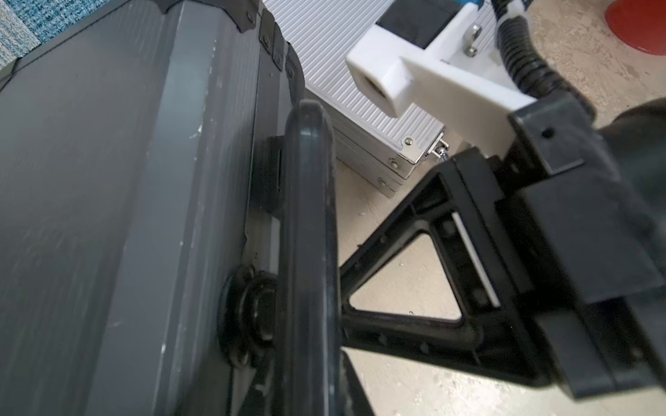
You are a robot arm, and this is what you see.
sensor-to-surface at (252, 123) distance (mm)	118
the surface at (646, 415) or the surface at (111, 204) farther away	surface at (646, 415)
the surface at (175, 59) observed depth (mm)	105
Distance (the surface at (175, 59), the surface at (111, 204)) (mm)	53
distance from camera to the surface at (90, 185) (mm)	102
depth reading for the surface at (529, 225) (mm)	84
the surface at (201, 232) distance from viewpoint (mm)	85
